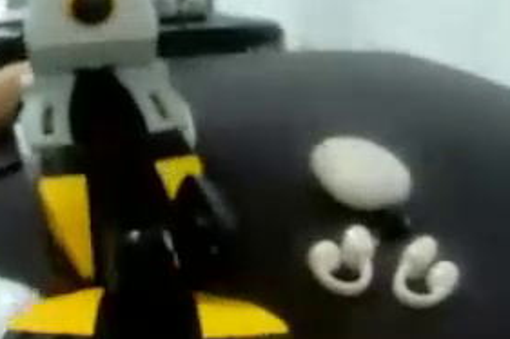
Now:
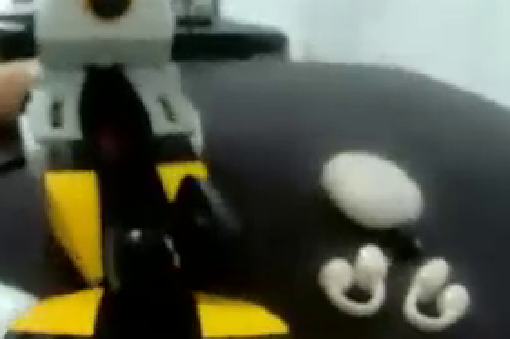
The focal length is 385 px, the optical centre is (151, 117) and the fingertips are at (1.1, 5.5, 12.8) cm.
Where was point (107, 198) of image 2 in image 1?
[100, 200]
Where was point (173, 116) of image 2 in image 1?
[165, 113]
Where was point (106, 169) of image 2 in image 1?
[97, 172]
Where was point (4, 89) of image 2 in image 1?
out of view
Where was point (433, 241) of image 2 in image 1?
[422, 219]
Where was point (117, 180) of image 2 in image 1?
[112, 180]
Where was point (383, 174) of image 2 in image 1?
[374, 158]
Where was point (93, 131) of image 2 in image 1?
[84, 134]
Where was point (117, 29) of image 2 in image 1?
[101, 34]
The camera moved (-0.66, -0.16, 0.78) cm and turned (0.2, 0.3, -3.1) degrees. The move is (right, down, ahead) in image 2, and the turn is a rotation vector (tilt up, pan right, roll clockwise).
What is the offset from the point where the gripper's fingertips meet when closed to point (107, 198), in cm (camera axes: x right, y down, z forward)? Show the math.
Match in image 1: (100, 200)
Lens distortion: small
Corrected for the turn = (100, 200) rotated by (-0.2, -0.3, 3.1) degrees = (93, 199)
Parallax in x = 93 − 107 = -14 px
Pixels from centre = 93 − 151 = -58 px
Depth = (focal length × move right − pixels from centre × move ahead) ÷ parallax = (385 × (-0.66) − (-58) × 0.78) ÷ (-14) = (-254.1 − (-45.24)) ÷ (-14) = -208.86 ÷ (-14) = 14.9 cm
Right of the camera = (x − centre x) × depth ÷ focal length = (107 − 151) × 14.9 ÷ 385 = -1.7 cm
Down from the camera = (y − centre y) × depth ÷ focal length = (198 − 117) × 14.9 ÷ 385 = 3.1 cm
Offset = (right, down, depth) − fingertips = (-1.7, 3.1, 14.9) − (1.1, 5.5, 12.8) = (-2.8, -2.4, 2.1) cm
Between the fingers? no
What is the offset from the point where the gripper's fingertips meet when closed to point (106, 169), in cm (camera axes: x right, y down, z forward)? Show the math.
Match in image 1: (97, 172)
Lens distortion: too large to triangulate
Estimated depth ≈ 16.4 cm
Right of the camera = (x − centre x) × depth ÷ focal length = (106 − 151) × 16.4 ÷ 385 = -1.9 cm
Down from the camera = (y − centre y) × depth ÷ focal length = (169 − 117) × 16.4 ÷ 385 = 2.2 cm
Offset = (right, down, depth) − fingertips = (-1.9, 2.2, 16.4) − (1.1, 5.5, 12.8) = (-3.0, -3.3, 3.6) cm
Between the fingers? no
